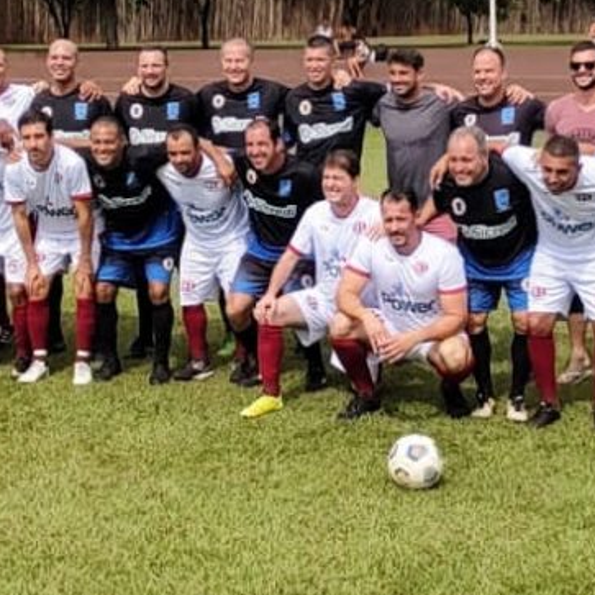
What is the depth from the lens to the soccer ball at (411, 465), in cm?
625.0
